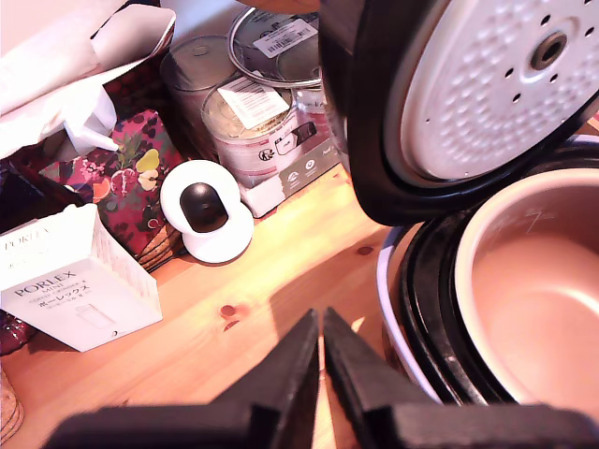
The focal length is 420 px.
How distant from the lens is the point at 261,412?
0.062 metres

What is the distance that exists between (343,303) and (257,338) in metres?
0.096

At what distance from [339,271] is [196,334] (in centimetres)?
16.5

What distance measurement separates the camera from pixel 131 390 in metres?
0.419

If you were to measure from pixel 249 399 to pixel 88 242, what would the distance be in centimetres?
30.2

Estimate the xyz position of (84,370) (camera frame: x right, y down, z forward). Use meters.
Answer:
(-0.223, 0.151, 0.435)

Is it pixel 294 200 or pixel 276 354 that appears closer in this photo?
pixel 276 354

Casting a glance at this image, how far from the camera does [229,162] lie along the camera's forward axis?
469mm

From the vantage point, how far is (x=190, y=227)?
1.447ft

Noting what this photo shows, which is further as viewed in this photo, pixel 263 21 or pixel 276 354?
pixel 263 21

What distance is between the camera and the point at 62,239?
33.9cm

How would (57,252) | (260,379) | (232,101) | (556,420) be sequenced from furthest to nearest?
1. (232,101)
2. (57,252)
3. (260,379)
4. (556,420)

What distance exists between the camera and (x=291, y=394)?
84 mm

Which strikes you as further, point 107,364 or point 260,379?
point 107,364

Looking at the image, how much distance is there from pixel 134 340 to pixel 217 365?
9.6cm

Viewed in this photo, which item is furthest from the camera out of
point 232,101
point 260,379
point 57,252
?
point 232,101

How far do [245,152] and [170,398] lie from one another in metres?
0.257

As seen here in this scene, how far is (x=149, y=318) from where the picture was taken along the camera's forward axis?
44.0cm

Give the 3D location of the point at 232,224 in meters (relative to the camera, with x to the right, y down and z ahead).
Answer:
(-0.078, 0.001, 0.466)

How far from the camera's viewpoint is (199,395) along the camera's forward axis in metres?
0.410

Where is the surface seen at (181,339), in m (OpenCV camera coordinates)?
(-0.127, 0.121, 0.443)

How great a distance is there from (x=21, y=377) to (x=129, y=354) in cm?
11.5

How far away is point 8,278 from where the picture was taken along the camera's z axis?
322mm
